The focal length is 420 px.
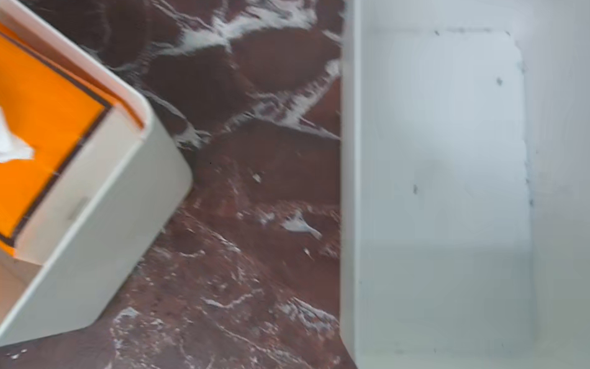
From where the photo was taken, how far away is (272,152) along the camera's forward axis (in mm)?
285

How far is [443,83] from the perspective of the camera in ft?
0.965

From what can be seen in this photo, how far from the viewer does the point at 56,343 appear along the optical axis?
25.5cm

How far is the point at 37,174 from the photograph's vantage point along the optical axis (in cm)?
19.8

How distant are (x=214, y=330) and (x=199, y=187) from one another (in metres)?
0.088

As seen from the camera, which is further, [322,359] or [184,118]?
[184,118]

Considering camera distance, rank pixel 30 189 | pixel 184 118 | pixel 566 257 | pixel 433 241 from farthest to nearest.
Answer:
pixel 184 118 → pixel 433 241 → pixel 566 257 → pixel 30 189

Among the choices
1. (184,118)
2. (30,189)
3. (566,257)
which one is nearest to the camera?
(30,189)

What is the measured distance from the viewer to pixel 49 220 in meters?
0.199

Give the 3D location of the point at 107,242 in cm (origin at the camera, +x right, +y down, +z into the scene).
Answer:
(-9.5, 2.8, 20.8)

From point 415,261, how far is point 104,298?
0.643 feet

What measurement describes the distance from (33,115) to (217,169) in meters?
0.110

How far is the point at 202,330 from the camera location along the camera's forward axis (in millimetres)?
257

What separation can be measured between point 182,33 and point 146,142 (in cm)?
14.3

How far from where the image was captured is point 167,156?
0.710 feet

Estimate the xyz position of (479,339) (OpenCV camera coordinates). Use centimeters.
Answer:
(11.5, 9.1, 25.3)

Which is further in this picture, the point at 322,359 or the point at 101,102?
the point at 322,359

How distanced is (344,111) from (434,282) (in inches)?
4.55

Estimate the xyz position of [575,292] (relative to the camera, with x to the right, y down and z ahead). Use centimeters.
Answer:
(15.0, 5.5, 22.2)

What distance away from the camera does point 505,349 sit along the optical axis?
0.825 feet

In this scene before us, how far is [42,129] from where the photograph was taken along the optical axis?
0.665 feet

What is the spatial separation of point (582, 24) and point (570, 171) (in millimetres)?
70

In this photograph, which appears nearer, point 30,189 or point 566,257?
point 30,189
